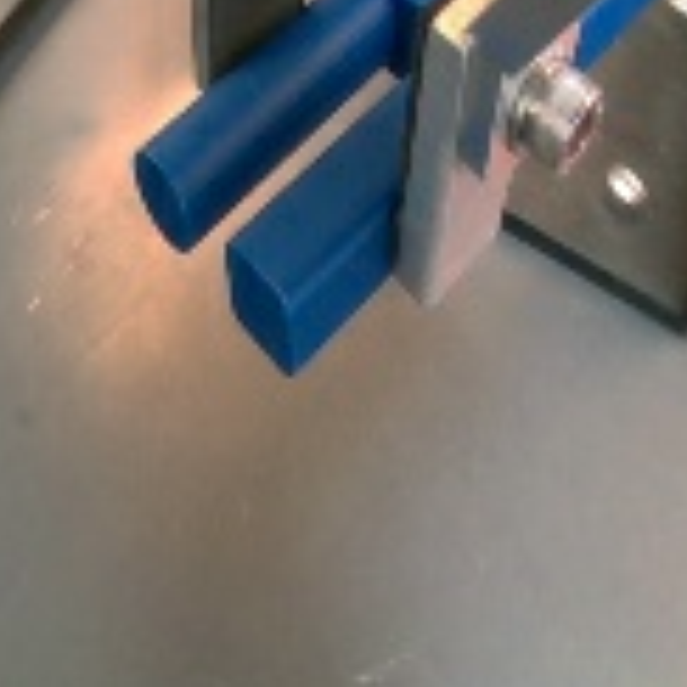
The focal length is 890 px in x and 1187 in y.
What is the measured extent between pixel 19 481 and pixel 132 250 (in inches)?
2.46

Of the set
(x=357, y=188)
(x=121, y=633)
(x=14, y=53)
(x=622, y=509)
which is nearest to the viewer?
(x=357, y=188)

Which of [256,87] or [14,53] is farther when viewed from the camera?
[14,53]

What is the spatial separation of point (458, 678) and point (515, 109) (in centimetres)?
13.3

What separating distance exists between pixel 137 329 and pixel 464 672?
11.2cm

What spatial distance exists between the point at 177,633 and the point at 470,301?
113 mm

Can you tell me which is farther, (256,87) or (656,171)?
(656,171)

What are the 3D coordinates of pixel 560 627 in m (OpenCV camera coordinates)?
(0.055, 0.054, 0.229)

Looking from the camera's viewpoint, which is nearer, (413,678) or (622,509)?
(413,678)

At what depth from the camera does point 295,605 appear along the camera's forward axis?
222mm

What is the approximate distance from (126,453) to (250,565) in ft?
0.133

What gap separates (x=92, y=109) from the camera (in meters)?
0.280

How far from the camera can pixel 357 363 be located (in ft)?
0.833

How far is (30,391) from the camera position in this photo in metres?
0.236

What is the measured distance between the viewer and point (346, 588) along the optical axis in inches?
8.89

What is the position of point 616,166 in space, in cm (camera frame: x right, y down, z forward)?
(8.7, -4.3, 28.7)

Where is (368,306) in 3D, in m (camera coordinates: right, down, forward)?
(0.007, -0.008, 0.262)

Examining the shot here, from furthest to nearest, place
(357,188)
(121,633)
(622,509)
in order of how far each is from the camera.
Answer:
(622,509) → (121,633) → (357,188)

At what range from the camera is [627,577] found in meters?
0.238

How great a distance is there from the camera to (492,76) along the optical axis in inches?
4.50

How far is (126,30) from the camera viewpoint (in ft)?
0.972

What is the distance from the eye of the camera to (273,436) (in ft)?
0.789

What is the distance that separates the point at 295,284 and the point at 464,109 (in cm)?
3.2
